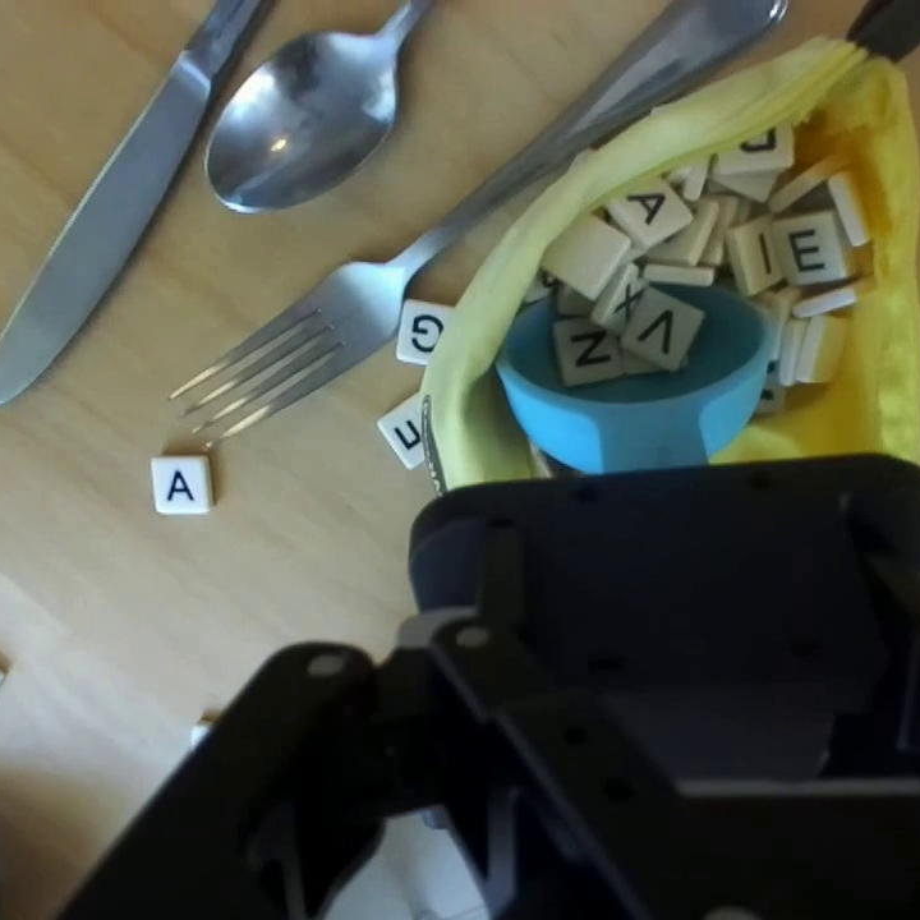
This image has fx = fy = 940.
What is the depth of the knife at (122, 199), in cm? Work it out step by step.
True span ≈ 2.2 cm
Endpoints: (95, 181), (151, 218)
Span in pixels = √((151 − 95)² + (218 − 181)²) = 67 px
Distance = focal length × true span / span in pixels = 940 × 2.2 / 67 = 30.9 cm
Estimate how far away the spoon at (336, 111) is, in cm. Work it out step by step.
True span ≈ 3.9 cm
Endpoints: (281, 48), (373, 154)
Span in pixels = √((373 − 281)² + (154 − 48)²) = 140 px
Distance = focal length × true span / span in pixels = 940 × 3.9 / 140 = 26.2 cm
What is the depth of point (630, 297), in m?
0.251
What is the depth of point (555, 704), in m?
0.100
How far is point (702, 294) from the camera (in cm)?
25.1
